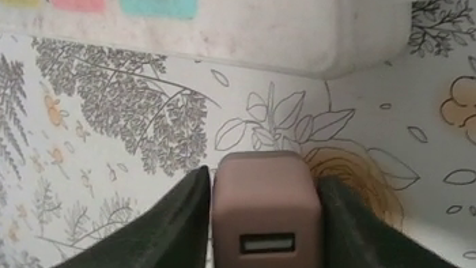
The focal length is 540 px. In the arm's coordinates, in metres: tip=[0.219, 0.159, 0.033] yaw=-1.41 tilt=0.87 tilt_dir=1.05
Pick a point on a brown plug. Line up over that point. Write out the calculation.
Brown plug: at (268, 233)
Where the gripper would land: (311, 160)
Error right in the image ≈ 0.021 m, after correcting for the viewing angle (in raw pixels, the point is left of the landing spot)
Error up in the image ≈ 0.004 m
Image right, in the arm's axes = (cos(yaw), sin(yaw)) = (cos(-1.41), sin(-1.41)) = (0.160, -0.987)
Image up, in the arm's axes = (-sin(yaw), cos(yaw)) = (0.987, 0.160)
Move = error right × image right + error up × image up = 0.021 × (0.160, -0.987) + 0.004 × (0.987, 0.160) = (0.007, -0.020) m
New position = tip + move = (0.219, 0.159) + (0.007, -0.020) = (0.226, 0.139) m
Length of the move = √(0.007² + (-0.020)²) = 0.021 m
Already lined up (within 0.02 m)? 0.021 ≥ 0.02, so no
